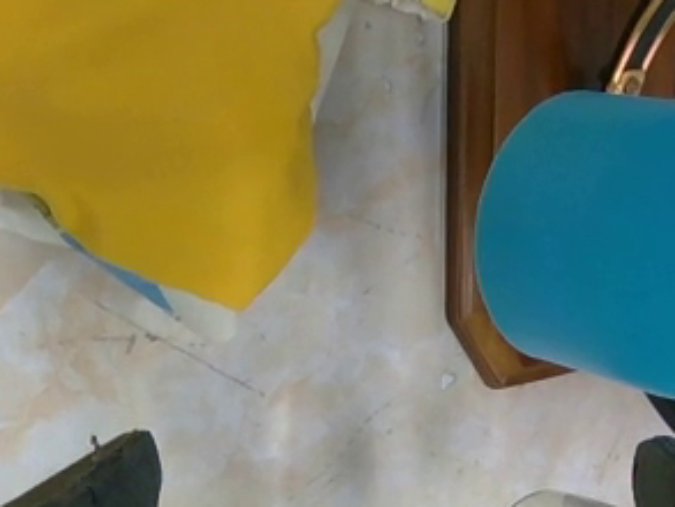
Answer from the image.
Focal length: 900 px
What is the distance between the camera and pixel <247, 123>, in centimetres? The distance between the lens and pixel <247, 123> is 26.6 cm.
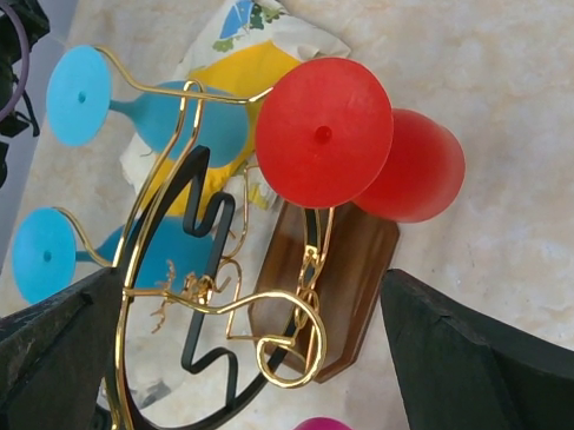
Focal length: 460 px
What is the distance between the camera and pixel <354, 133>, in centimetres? The distance between the lens and pixel <354, 133> is 22.4 cm.
